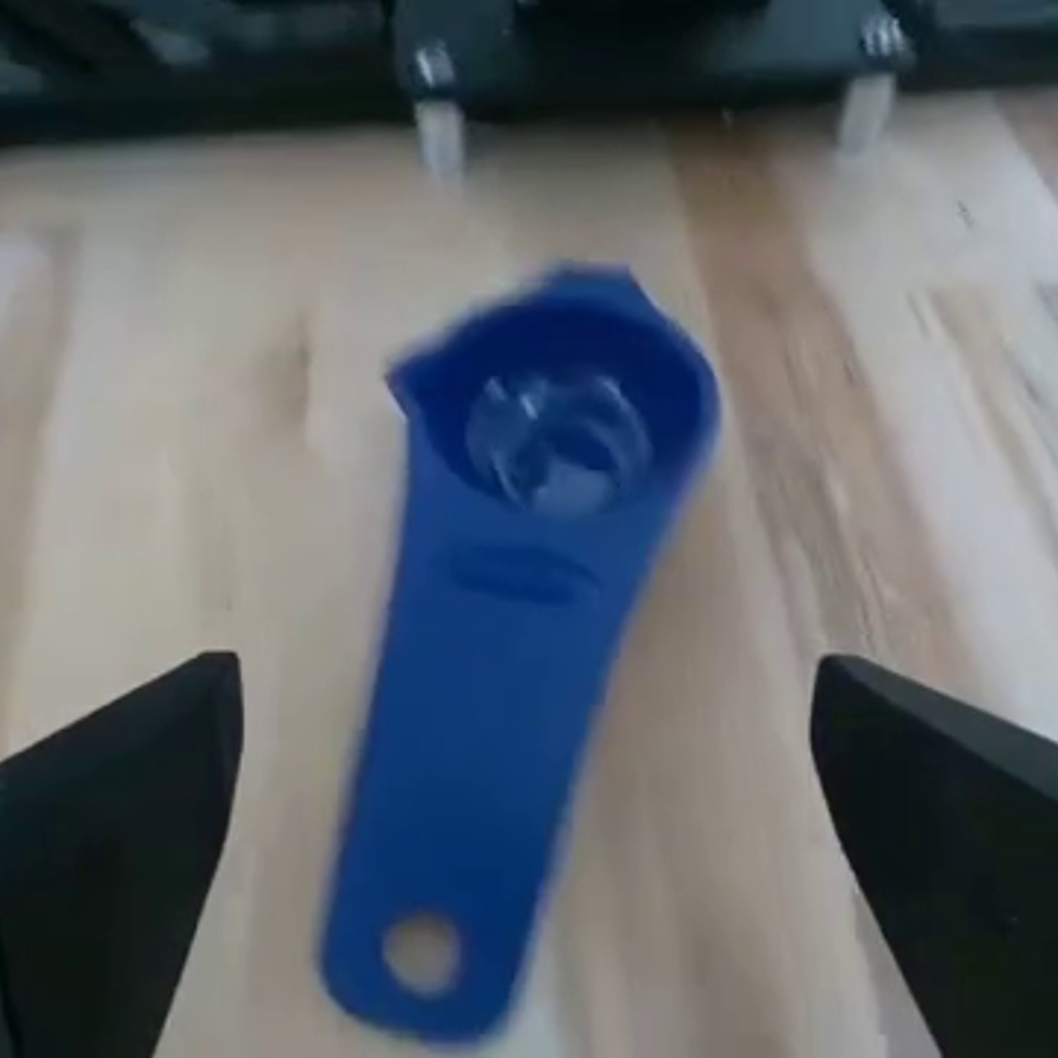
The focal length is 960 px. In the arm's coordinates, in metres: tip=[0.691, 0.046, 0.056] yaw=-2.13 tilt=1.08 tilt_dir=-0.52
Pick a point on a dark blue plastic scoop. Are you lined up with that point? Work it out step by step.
Dark blue plastic scoop: at (559, 401)
Where the gripper would land if lowered straight down: (543, 800)
Offset right in the picture ≈ 0.008 m
Offset up in the picture ≈ 0.071 m
Picture right, in the arm's axes = (cos(yaw), sin(yaw)) = (cos(-2.13), sin(-2.13)) = (-0.531, -0.848)
Picture up, in the arm's axes = (-sin(yaw), cos(yaw)) = (0.848, -0.531)
Move = offset right * picture right + offset up * picture up = 0.008 * (-0.531, -0.848) + 0.071 * (0.848, -0.531) = (0.056, -0.044) m
New position = tip + move = (0.691, 0.046) + (0.056, -0.044) = (0.747, 0.002) m
Distance to move = sqrt(0.056^2 + (-0.044)^2) = 0.071 m
Lined up (within 0.02 m)? 0.071 >= 0.02, so no
